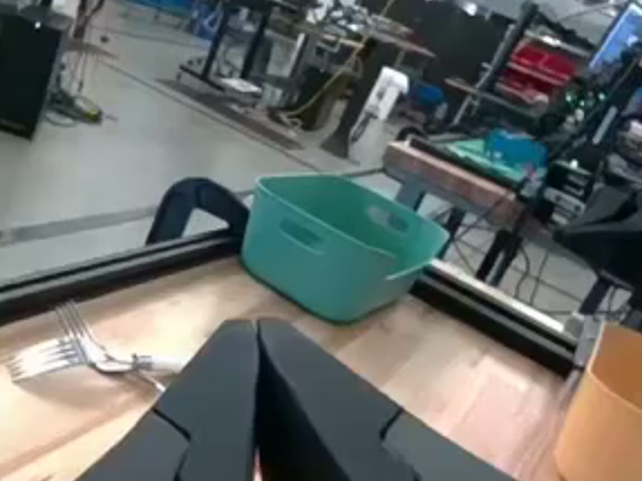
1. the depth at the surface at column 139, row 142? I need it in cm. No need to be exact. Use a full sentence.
Looking through the camera, the surface at column 139, row 142 is about 400 centimeters away.
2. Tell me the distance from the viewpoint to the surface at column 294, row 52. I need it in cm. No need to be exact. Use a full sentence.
The surface at column 294, row 52 is at a depth of 492 centimeters.
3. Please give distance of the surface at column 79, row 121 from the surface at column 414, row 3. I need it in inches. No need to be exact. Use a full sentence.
Taking depth into account, the surface at column 79, row 121 and the surface at column 414, row 3 are 91 inches apart.
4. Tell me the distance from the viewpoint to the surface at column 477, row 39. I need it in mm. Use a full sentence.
The surface at column 477, row 39 is at a depth of 4759 millimeters.
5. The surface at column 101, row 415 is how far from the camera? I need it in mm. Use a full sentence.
The surface at column 101, row 415 has a depth from the camera of 386 millimeters.
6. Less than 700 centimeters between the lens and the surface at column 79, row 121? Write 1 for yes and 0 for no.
1
